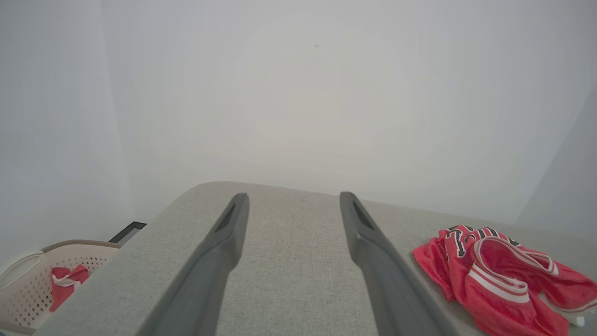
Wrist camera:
<question>How far is point <412, 181> from where the picture was taken? In centimetres, please. No need to be exact. Tell me briefly.</question>
<answer>The image puts point <412, 181> at a depth of 68 centimetres.</answer>
<question>Distance of point <155, 125> from the lens? In centimetres, please. No need to be exact. Tell me briefly.</question>
<answer>The distance between the lens and point <155, 125> is 67 centimetres.</answer>
<question>Could you tell me how far apart point <144, 66> and point <155, 125> really are? In centimetres, please. No need to be exact. Tell me briefly.</question>
<answer>The distance of point <144, 66> from point <155, 125> is about 16 centimetres.</answer>
